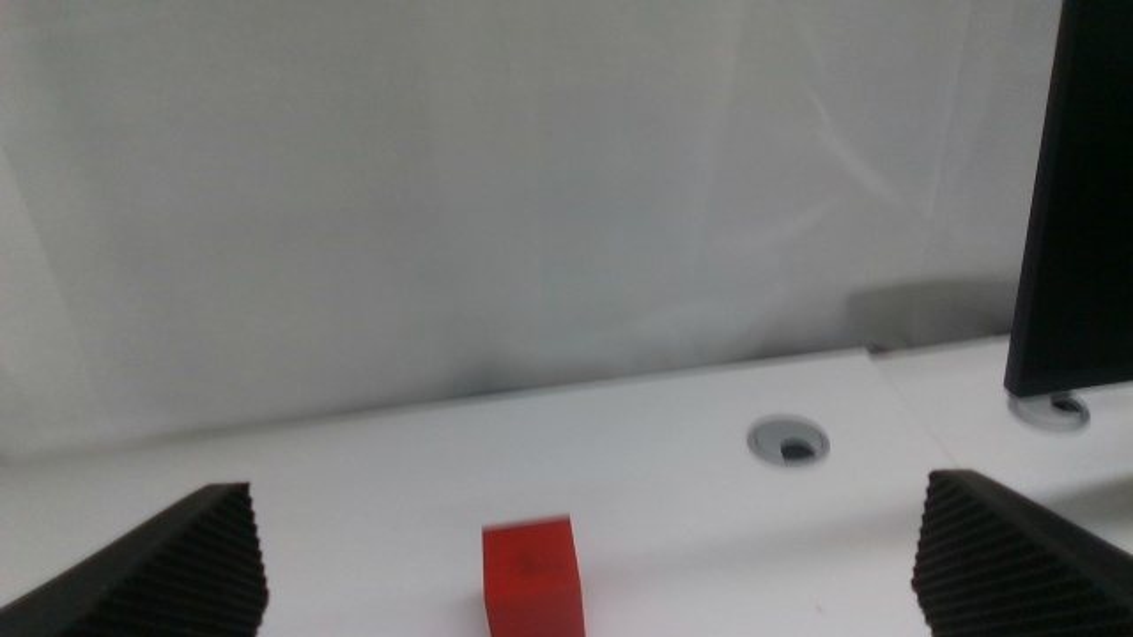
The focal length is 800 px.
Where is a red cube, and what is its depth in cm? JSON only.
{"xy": [533, 575], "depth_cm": 41.8}
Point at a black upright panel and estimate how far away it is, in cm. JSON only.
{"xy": [1082, 195], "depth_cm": 39.8}
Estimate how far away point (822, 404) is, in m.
0.60
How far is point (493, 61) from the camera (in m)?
0.52
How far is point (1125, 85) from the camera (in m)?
0.37
